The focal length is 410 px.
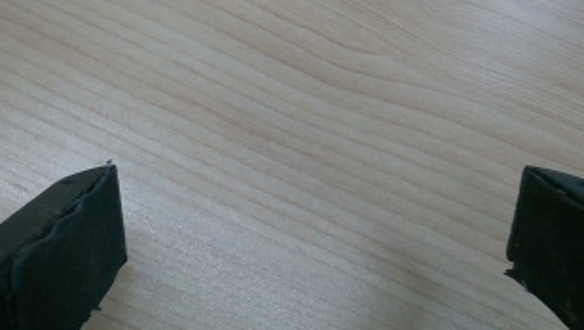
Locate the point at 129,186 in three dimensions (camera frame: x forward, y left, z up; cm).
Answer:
(11.7, 4.7, -0.6)

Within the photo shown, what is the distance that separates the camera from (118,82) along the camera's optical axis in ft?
0.425

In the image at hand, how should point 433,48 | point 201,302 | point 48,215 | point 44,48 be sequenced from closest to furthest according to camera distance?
point 48,215, point 201,302, point 44,48, point 433,48

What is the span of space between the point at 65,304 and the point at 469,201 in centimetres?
12.0

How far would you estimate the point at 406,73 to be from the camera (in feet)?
0.511

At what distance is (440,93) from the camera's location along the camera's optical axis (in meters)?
0.155

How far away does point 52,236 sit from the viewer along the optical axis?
63 mm

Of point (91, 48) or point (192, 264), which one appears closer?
point (192, 264)

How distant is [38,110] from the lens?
0.395 feet

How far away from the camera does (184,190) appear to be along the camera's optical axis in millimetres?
120

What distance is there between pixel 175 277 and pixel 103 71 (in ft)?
0.232

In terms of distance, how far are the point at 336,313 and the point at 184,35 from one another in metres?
0.103

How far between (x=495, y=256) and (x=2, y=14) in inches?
7.00

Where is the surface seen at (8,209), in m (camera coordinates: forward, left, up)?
(0.108, 0.076, -0.012)

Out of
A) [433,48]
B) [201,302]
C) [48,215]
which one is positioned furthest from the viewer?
[433,48]

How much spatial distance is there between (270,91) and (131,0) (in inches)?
2.38

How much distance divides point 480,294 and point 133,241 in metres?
0.102

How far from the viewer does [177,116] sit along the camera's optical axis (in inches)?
5.07

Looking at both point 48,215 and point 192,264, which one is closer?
point 48,215

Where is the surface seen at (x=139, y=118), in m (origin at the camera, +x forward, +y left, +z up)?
(0.126, 0.047, 0.014)

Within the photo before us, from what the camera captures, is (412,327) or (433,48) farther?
(433,48)

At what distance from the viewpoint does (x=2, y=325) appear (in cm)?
5.6

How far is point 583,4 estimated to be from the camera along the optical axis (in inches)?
7.74
